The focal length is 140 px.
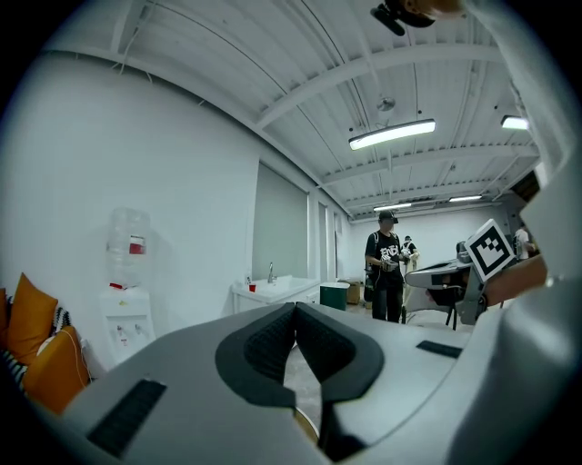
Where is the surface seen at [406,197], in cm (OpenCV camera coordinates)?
(319.2, -102.0, 317.7)

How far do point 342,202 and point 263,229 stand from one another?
3.002 m

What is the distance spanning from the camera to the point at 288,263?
2.200 meters

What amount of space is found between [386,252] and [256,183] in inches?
75.38

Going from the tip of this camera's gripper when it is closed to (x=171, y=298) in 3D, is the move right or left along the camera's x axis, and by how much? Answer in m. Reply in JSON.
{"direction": "left", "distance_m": 0.952}

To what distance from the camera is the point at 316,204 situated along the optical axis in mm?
3026

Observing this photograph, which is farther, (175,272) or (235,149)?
(235,149)

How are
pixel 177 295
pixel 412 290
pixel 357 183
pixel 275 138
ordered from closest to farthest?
pixel 177 295
pixel 412 290
pixel 275 138
pixel 357 183

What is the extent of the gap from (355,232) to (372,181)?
6.896 feet

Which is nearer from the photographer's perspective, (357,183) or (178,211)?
(178,211)

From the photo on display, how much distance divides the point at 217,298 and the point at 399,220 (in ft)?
17.775

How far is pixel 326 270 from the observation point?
3.385 meters

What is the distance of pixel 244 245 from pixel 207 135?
1.279 metres

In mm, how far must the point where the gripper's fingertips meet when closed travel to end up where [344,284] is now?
2446

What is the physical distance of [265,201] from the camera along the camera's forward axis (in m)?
1.927

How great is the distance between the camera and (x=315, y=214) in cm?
295.2

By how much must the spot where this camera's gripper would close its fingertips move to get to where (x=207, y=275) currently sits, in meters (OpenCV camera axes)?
(-0.766, 0.324, 0.978)

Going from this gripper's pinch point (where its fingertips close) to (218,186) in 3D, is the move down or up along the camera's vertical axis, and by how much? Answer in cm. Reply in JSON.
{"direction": "up", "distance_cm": 53.1}

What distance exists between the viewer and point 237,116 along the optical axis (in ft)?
4.219

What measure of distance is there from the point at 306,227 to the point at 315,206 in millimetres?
562

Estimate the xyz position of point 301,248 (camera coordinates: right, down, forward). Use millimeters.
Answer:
(163, 280, 2563)

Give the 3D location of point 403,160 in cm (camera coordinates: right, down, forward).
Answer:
(205.5, -136.8, 197.4)

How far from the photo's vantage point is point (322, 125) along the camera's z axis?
1.643 meters

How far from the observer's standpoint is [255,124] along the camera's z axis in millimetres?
1433

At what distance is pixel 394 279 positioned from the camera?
4.654ft

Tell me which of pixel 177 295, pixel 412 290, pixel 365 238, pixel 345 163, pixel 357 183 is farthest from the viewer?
pixel 365 238

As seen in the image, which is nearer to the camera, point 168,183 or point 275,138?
point 168,183
